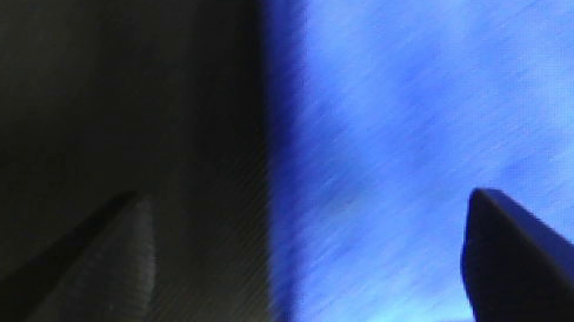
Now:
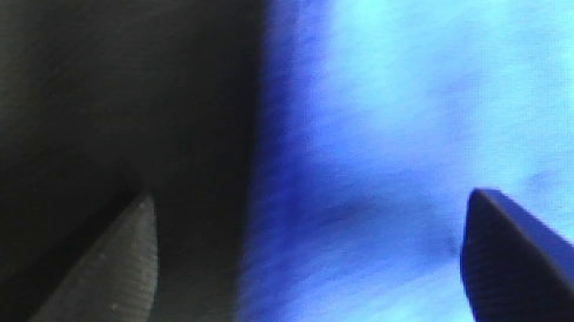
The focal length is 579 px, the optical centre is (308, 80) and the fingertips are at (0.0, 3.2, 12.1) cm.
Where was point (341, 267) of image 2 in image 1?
[347, 245]
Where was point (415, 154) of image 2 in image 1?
[402, 146]
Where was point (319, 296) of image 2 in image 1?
[331, 270]
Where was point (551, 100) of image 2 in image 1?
[517, 99]
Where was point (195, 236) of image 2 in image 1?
[226, 223]
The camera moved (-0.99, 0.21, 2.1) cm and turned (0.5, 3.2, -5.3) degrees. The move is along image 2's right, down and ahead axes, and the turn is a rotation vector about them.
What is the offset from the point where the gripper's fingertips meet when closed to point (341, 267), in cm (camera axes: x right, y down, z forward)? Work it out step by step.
Same point in image 1: (347, 245)
Lens distortion: small
Corrected for the turn = (347, 245) rotated by (-0.5, -3.2, 5.3) degrees = (299, 252)
Disparity in x = 299 - 341 = -42 px
Pixels from centre = 299 - 308 = -9 px
Depth = (focal length × move right - pixels from centre × move ahead) / disparity = (579 × (-0.99) - (-9) × 2.1) / (-42) = (-573.21 - (-18.9)) / (-42) = -554.31 / (-42) = 13.2 cm
Right of the camera = (x - centre x) × depth / focal length = (341 - 308) × 13.2 / 579 = 0.8 cm
Down from the camera = (y - centre y) × depth / focal length = (267 - 80) × 13.2 / 579 = 4.3 cm
From the fingertips = (right, down, depth) - fingertips = (0.8, 4.3, 13.2) - (0.0, 3.2, 12.1) = (0.8, 1.1, 1.1) cm
Between the fingers? maybe
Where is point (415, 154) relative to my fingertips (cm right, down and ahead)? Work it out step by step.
Same point in image 1: (402, 146)
Lens distortion: small
Corrected for the turn = (402, 146) rotated by (-0.5, -3.2, 5.3) degrees = (363, 157)
Disparity in x = 363 - 415 = -52 px
Pixels from centre = 363 - 308 = 55 px
Depth = (focal length × move right - pixels from centre × move ahead) / disparity = (579 × (-0.99) - 55 × 2.1) / (-52) = (-573.21 - 115.5) / (-52) = -688.71 / (-52) = 13.2 cm
Right of the camera = (x - centre x) × depth / focal length = (415 - 308) × 13.2 / 579 = 2.4 cm
Down from the camera = (y - centre y) × depth / focal length = (154 - 80) × 13.2 / 579 = 1.7 cm
From the fingertips = (right, down, depth) - fingertips = (2.4, 1.7, 13.2) - (0.0, 3.2, 12.1) = (2.4, -1.5, 1.1) cm
Between the fingers? no
